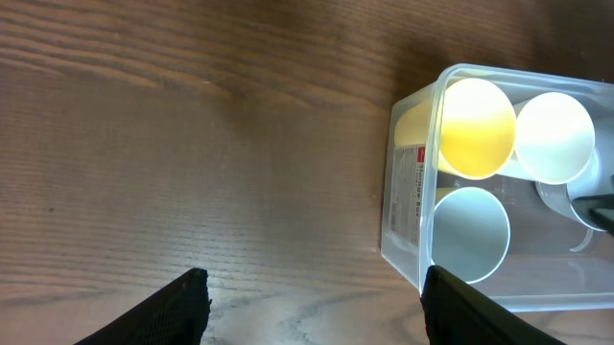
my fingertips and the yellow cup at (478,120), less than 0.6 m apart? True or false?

True.

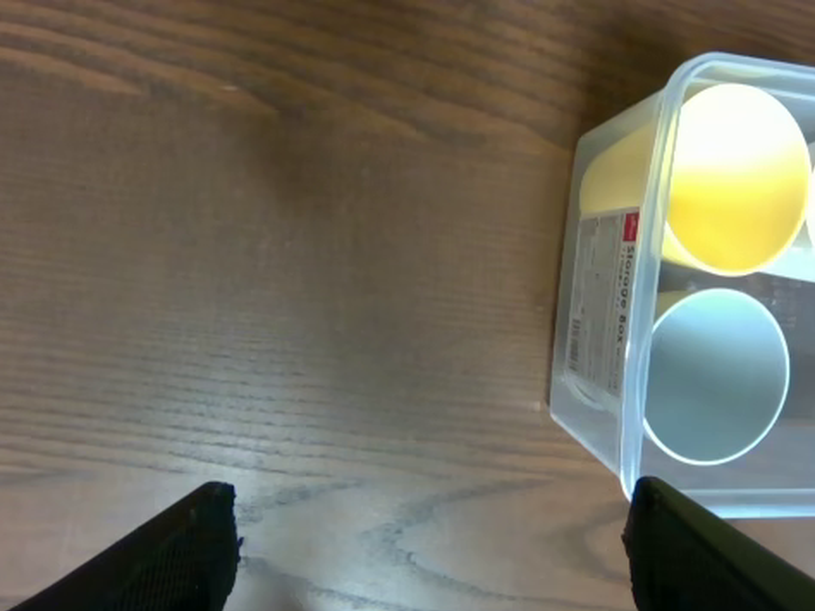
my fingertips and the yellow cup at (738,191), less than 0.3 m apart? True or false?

True.

